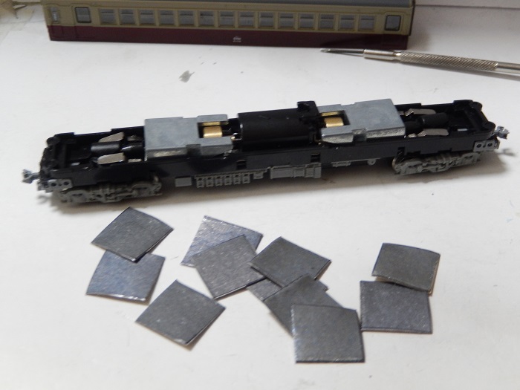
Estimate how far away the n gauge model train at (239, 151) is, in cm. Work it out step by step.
Edges: (29, 175), (508, 130)
Physical size ≈ 12.9 cm
Size in pixels = √((508 − 29)² + (175 − 130)²) = 481 px
Focal length ≈ 770 px
Depth = focal length × physical size / size in pixels = 770 × 12.9 / 481 = 20.7 cm
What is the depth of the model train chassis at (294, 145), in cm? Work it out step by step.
Edges: (24, 175), (507, 129)
Physical size ≈ 13.1 cm
Size in pixels = √((507 − 24)² + (175 − 129)²) = 485 px
Depth = focal length × physical size / size in pixels = 770 × 13.1 / 485 = 20.8 cm
